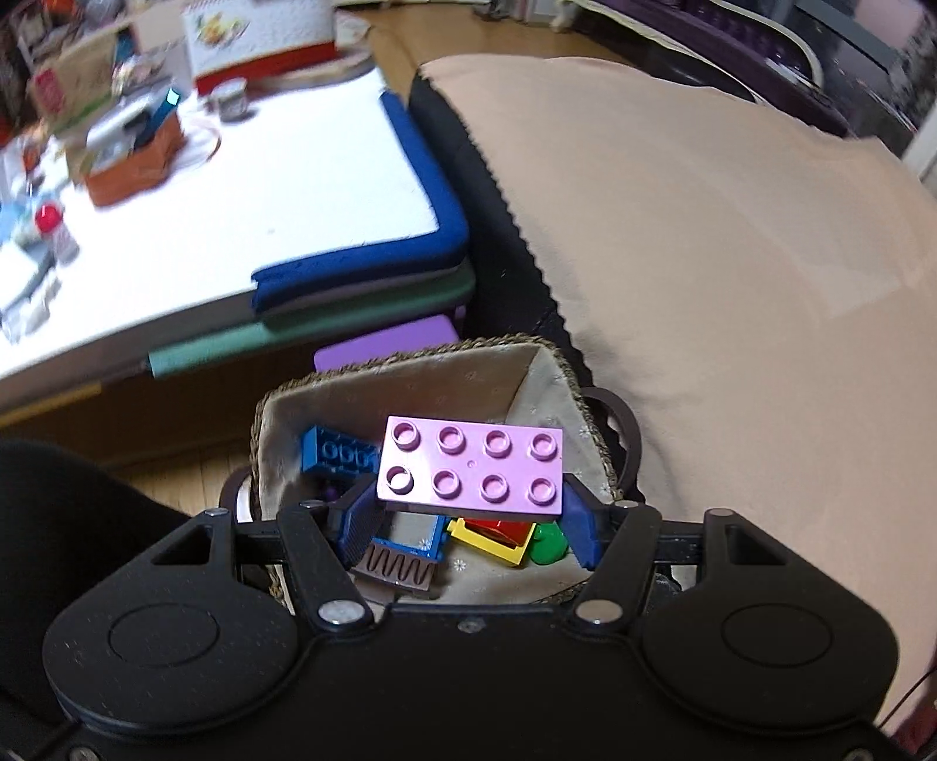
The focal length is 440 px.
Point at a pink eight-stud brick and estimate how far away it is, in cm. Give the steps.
Location: (472, 469)
Edges: (379, 462), (563, 476)
Apparent size = sqrt((563 - 379)**2 + (476 - 462)**2) = 185 px
True size ~ 5.9 cm
Depth = focal length * true size / apparent size = 440 * 5.9 / 185 = 14.0 cm
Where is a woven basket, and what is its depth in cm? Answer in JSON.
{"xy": [410, 359], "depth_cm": 30.1}
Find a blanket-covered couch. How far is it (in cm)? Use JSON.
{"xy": [732, 293], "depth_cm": 29.2}
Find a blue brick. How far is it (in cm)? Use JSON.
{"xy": [337, 454], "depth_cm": 30.7}
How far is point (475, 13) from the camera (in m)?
1.740
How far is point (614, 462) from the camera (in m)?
0.287
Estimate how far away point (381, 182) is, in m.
0.436
